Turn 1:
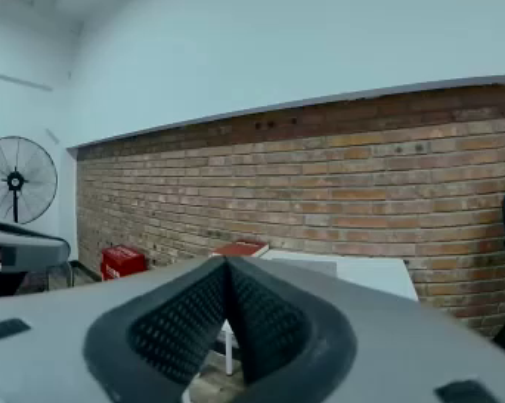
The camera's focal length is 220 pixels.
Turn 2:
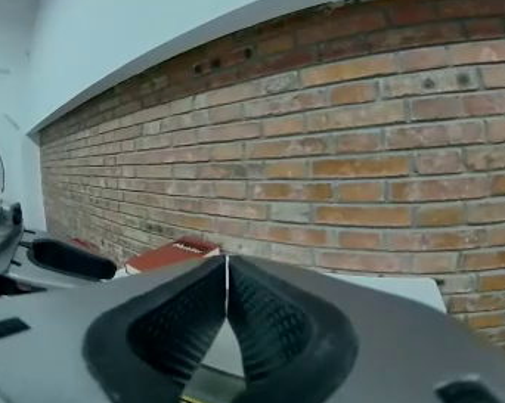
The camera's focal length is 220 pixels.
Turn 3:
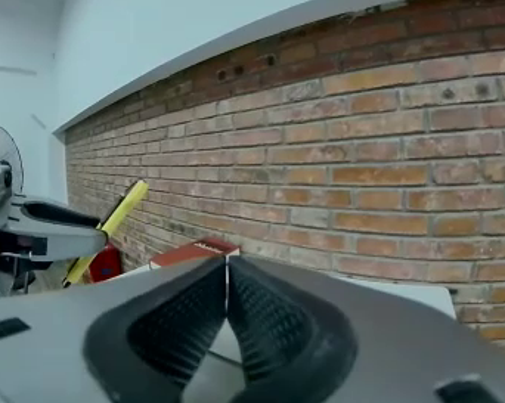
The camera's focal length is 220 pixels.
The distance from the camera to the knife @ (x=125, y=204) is 0.22 m.
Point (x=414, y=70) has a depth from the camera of 0.38 m.
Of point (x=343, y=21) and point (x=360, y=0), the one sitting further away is point (x=343, y=21).
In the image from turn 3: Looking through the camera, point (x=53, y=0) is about 1.31 m away.
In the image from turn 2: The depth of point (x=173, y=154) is 0.73 m.
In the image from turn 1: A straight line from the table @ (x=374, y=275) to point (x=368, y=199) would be 0.29 m long.
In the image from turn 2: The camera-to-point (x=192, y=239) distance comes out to 0.75 m.
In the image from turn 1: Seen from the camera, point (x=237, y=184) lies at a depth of 1.15 m.
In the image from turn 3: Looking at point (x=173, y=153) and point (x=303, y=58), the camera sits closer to point (x=303, y=58).
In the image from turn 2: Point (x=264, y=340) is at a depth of 0.09 m.
